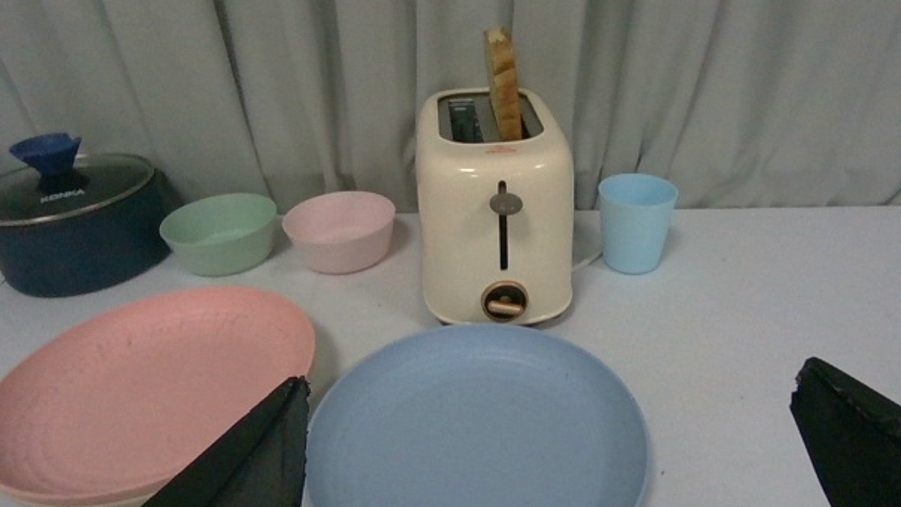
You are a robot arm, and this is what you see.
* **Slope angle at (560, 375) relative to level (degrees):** 27
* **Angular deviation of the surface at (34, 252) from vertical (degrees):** 3
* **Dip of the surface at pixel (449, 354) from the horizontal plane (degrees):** 36
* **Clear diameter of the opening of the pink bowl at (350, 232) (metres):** 0.106
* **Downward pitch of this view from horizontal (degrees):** 31
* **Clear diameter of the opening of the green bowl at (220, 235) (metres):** 0.106
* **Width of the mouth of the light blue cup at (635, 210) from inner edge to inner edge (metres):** 0.065
